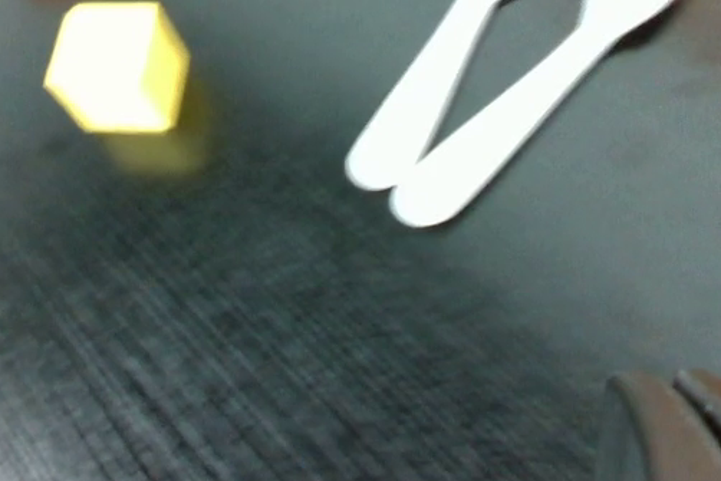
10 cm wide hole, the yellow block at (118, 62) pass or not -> Yes
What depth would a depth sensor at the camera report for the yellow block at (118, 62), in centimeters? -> 31.9 cm
